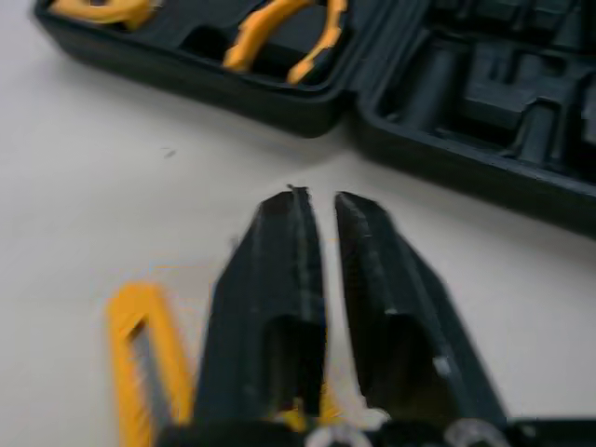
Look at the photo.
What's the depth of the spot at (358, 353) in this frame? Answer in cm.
6.9 cm from the camera.
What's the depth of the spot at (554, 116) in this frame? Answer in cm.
17.1 cm from the camera.
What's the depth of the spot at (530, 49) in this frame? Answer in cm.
19.0 cm from the camera.
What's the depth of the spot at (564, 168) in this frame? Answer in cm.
15.8 cm from the camera.
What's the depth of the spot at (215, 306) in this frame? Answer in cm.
6.2 cm from the camera.
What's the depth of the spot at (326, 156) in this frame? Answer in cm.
18.6 cm from the camera.
